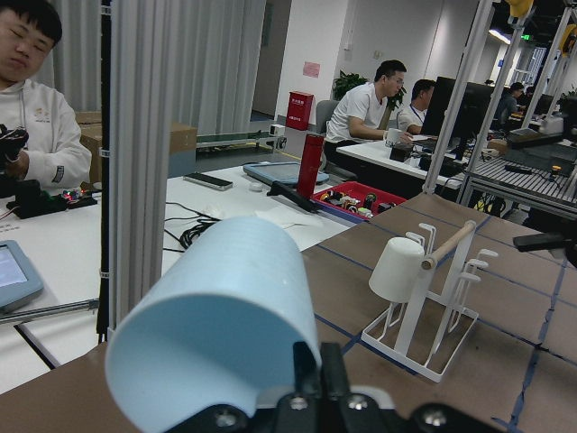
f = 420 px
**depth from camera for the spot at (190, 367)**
6.7 in

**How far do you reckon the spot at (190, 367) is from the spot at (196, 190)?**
49.4 in

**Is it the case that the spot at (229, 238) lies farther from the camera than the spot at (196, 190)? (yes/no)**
no

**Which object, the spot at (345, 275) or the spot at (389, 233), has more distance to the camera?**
the spot at (389, 233)

